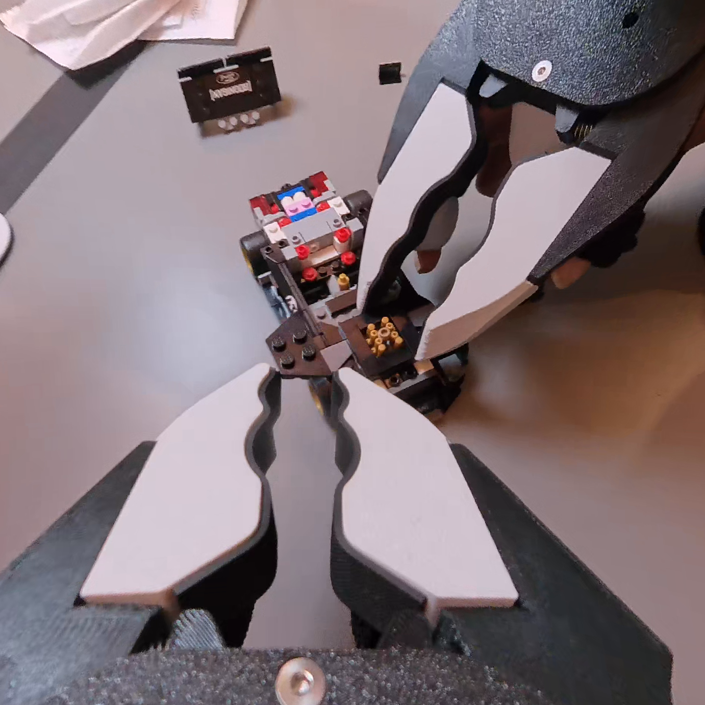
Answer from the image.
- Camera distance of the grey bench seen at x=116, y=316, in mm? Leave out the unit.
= 236
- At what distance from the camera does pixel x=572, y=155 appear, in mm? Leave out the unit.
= 153
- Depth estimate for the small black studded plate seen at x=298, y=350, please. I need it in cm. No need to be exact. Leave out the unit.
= 14
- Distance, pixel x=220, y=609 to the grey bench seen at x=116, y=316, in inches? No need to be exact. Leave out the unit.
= 9
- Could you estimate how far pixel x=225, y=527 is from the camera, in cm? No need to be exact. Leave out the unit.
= 7
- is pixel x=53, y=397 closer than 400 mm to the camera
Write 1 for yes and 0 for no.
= 1
